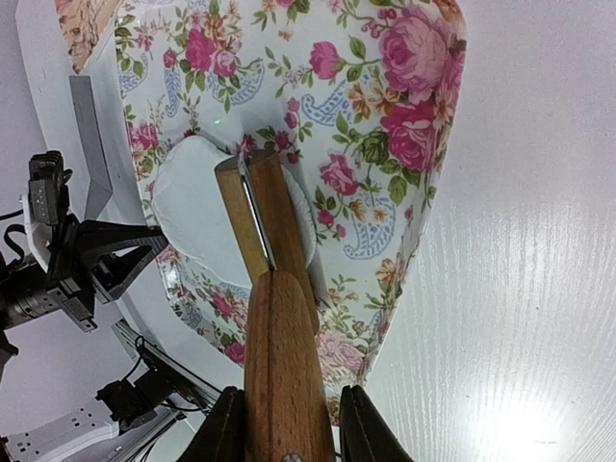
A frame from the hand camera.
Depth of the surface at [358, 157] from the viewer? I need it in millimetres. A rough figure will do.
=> 121
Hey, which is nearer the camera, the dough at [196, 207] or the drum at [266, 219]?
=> drum
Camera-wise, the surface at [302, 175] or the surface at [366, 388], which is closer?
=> surface at [302, 175]
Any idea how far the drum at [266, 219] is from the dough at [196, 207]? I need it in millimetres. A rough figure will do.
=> 69
